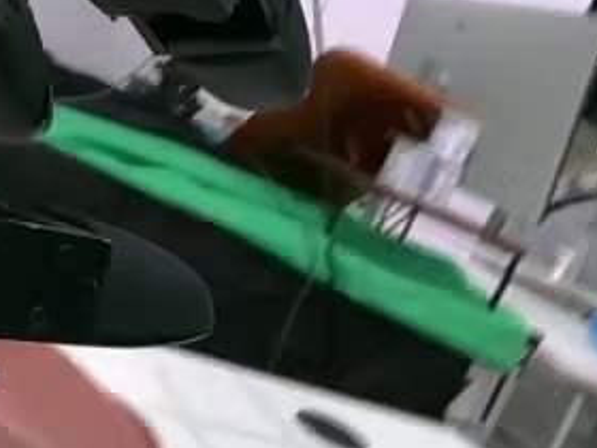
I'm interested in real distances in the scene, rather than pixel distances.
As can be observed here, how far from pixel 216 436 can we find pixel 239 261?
36.5cm

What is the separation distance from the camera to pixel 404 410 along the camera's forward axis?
107.6 cm

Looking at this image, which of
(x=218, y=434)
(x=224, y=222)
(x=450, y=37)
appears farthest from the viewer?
(x=450, y=37)

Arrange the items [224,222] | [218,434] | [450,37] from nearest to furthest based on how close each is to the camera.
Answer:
[218,434] → [224,222] → [450,37]

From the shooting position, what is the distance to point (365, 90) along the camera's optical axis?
1.159m

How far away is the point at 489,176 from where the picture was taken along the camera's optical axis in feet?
4.885

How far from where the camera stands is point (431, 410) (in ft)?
3.578

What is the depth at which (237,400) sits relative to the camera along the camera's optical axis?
669mm

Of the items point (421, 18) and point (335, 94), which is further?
point (421, 18)

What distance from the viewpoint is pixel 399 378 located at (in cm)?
106.0

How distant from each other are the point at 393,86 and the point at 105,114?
0.386 metres

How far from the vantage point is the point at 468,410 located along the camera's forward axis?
1.147m

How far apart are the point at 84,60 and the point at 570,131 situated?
1156 mm

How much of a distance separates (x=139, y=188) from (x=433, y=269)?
449 millimetres

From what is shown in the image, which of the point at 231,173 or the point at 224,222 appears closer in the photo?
the point at 224,222

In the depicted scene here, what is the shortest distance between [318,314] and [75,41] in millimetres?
1261

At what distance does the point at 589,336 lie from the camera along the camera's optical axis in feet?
5.008

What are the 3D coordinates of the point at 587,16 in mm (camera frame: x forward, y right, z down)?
(1397, 453, -333)

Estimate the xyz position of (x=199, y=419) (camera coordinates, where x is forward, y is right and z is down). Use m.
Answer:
(0.601, -0.070, 0.134)

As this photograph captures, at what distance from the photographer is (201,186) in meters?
0.936

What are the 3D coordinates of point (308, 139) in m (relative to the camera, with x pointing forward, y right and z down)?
(1.214, 0.011, -0.121)

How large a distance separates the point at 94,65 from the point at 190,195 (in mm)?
1233

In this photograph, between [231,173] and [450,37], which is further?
[450,37]
